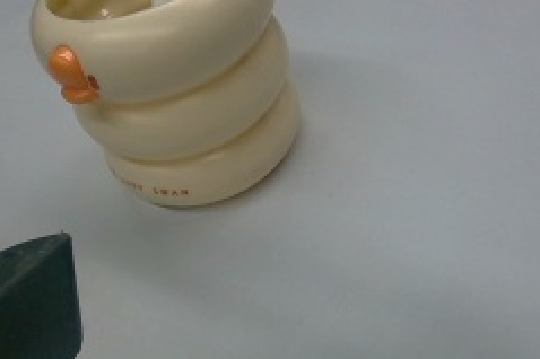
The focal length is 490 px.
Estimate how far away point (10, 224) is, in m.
0.26
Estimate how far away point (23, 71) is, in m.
0.36
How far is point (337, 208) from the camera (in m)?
0.22
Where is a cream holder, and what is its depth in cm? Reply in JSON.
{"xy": [170, 71], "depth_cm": 17.6}
